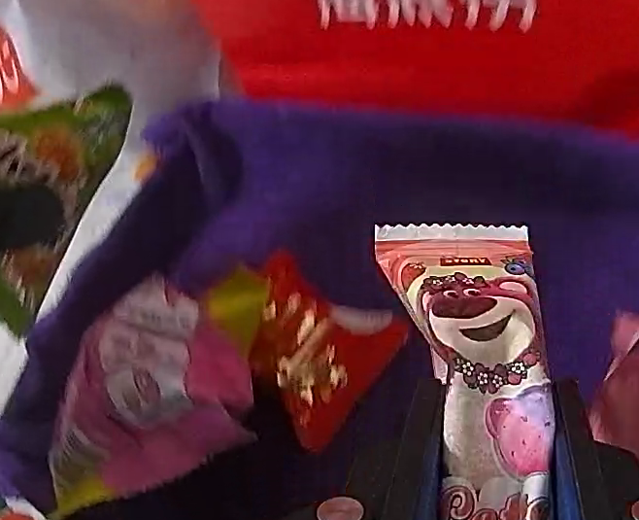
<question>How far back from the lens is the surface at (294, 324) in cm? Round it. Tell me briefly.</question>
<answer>Approximately 21 centimetres.</answer>
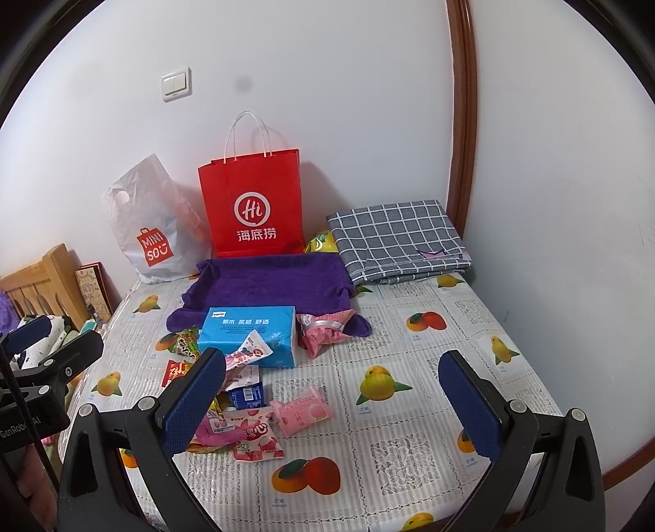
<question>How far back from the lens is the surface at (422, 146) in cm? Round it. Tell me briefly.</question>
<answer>Approximately 62 centimetres.</answer>
